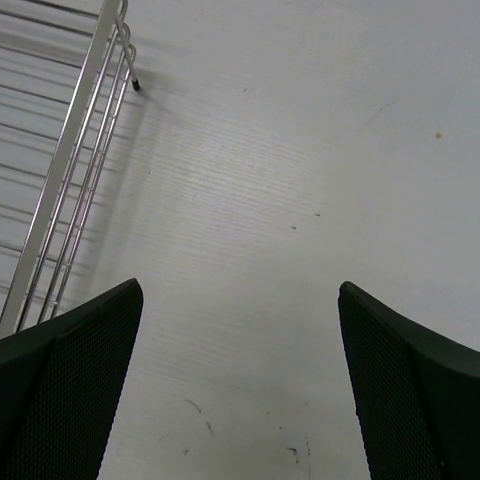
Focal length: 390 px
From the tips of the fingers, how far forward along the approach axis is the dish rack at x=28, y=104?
22.0 centimeters
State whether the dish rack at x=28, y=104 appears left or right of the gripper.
left
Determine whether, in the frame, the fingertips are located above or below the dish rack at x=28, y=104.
below
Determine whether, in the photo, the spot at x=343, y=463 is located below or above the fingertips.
below
